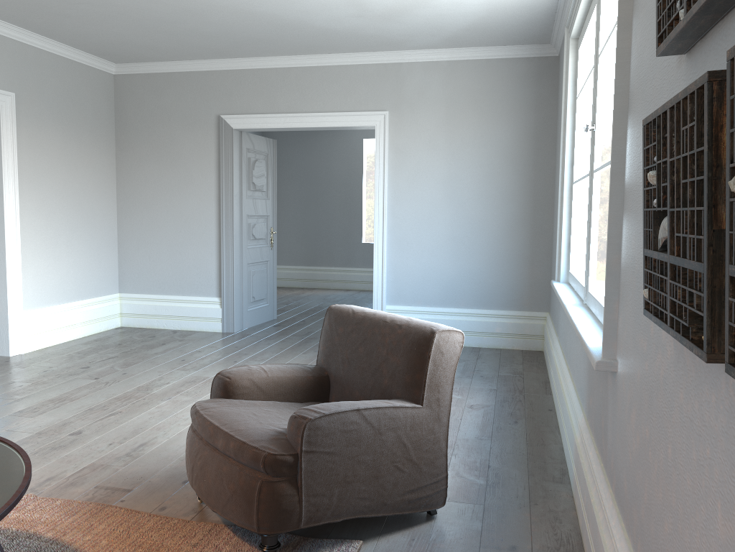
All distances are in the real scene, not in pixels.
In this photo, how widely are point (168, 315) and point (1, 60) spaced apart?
9.19ft

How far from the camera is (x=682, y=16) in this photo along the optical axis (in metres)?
1.12

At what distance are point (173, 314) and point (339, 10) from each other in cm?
358

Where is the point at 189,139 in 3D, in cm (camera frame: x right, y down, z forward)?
(-182, -136, 651)

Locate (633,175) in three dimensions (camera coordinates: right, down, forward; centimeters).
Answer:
(78, -28, 186)

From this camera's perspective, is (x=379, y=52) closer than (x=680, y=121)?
No

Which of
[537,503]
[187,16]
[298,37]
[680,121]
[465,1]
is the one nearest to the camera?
[680,121]

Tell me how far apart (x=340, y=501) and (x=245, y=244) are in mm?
4741

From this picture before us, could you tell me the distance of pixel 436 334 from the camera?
8.14ft

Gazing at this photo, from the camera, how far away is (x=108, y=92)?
6.58 m

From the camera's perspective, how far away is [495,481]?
2975 mm

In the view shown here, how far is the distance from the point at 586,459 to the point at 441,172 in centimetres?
382

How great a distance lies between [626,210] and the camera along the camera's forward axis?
1.95 meters

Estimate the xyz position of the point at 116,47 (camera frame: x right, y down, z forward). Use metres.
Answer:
(-2.32, -2.07, 5.87)

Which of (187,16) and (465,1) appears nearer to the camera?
(465,1)

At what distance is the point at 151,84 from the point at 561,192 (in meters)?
4.38

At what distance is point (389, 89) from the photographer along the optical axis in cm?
601

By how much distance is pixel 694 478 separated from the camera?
1.16 meters

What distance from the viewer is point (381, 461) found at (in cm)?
236

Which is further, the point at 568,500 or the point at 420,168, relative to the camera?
the point at 420,168

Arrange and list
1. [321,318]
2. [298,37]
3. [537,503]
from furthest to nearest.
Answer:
[321,318]
[298,37]
[537,503]

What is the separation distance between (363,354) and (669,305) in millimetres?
1741

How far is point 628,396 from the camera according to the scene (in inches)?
72.0
